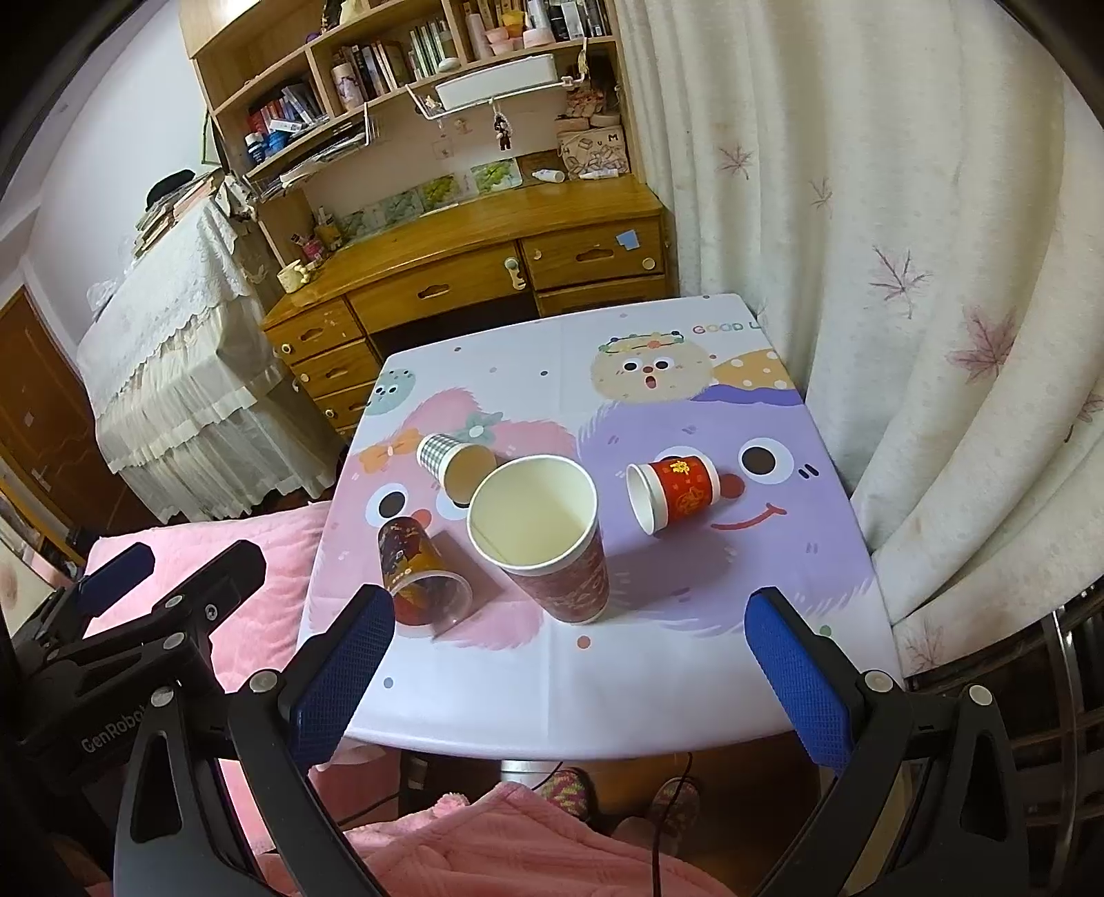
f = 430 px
Q1. A pointer held at the small red cup at (673, 490) should indicate the grey checked cup at (452, 458). Which way in the image does it aim horizontally, right or left?
A1. left

Q2. Starting at the small red cup at (673, 490) in the picture, which direction, right or left, leads horizontally to the grey checked cup at (452, 458)?
A2. left

